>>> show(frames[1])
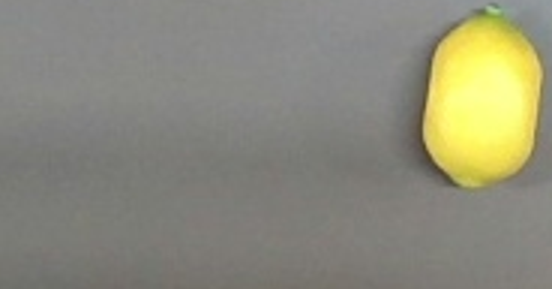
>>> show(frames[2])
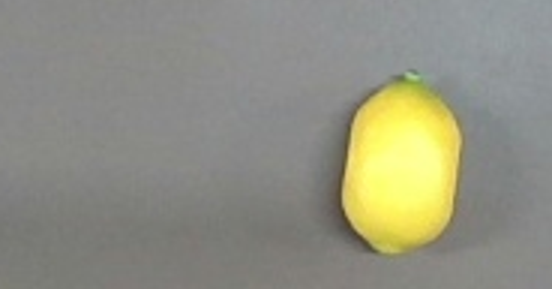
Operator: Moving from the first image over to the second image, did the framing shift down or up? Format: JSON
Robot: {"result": "up"}
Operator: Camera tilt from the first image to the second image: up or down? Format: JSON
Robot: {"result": "up"}
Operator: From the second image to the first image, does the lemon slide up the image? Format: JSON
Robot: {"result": "yes"}
